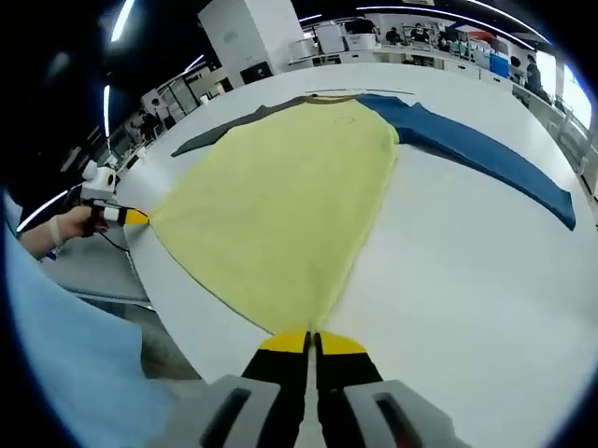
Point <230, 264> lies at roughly 165 mm from the camera.
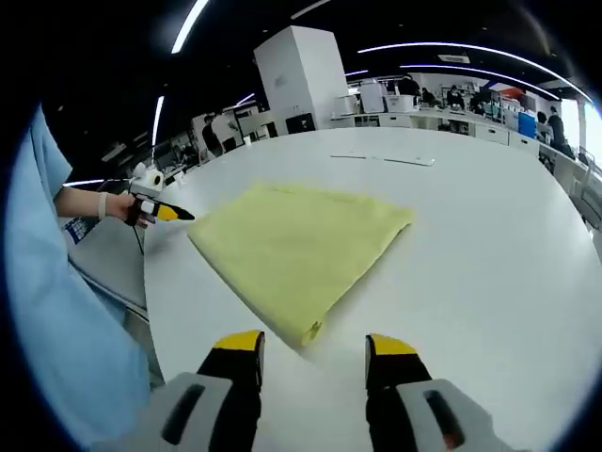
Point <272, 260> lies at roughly 227 mm from the camera.
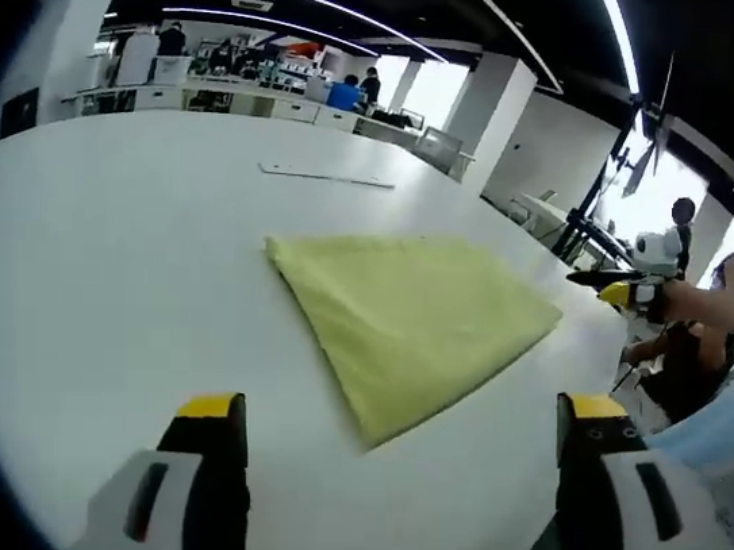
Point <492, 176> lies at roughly 4759 mm from the camera.
